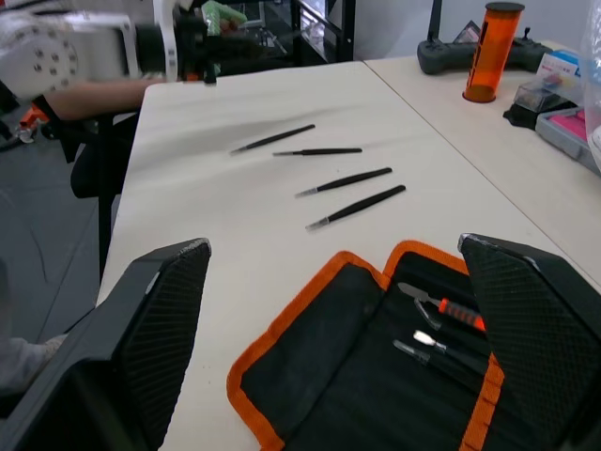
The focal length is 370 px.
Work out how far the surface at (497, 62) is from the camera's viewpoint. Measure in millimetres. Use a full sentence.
The surface at (497, 62) has a depth from the camera of 513 mm.
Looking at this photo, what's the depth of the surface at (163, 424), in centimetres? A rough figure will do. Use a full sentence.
From the lens, the surface at (163, 424) is about 7 cm away.
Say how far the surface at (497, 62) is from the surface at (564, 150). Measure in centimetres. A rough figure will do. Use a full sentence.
The straight-line distance between the surface at (497, 62) and the surface at (564, 150) is 16 cm.
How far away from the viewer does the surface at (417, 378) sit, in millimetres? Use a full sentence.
The range from the camera to the surface at (417, 378) is 231 mm.
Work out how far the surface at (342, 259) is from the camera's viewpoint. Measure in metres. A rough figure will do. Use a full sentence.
From where the picture was taken, the surface at (342, 259) is about 0.28 m away.
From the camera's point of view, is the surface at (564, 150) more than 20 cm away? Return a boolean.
true
